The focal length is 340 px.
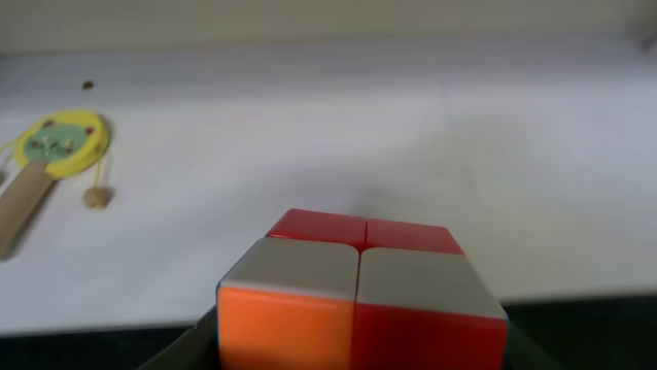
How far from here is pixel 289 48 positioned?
28.3cm

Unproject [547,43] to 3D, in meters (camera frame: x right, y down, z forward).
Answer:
(0.192, -0.124, 0.295)

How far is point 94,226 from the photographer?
19.8 centimetres

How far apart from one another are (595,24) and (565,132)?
138 millimetres

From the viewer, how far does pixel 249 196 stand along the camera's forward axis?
0.210m

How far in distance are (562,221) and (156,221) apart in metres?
0.246

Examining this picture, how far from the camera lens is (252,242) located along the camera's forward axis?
7.64 inches

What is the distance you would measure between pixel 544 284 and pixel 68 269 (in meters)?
0.263

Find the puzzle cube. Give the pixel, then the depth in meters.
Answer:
(349,297), 0.063 meters

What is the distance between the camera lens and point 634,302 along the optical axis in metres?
0.180

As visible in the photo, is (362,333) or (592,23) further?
(592,23)

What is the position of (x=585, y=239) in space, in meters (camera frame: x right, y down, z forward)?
(0.152, 0.032, 0.199)

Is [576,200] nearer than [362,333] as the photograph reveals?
No

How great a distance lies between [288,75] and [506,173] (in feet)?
0.571

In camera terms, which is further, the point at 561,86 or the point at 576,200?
the point at 561,86

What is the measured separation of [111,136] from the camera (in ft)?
0.763

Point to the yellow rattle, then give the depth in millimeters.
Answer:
[46, 164], 207 millimeters

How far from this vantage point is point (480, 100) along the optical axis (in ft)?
0.847

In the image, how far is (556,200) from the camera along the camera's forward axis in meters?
0.213
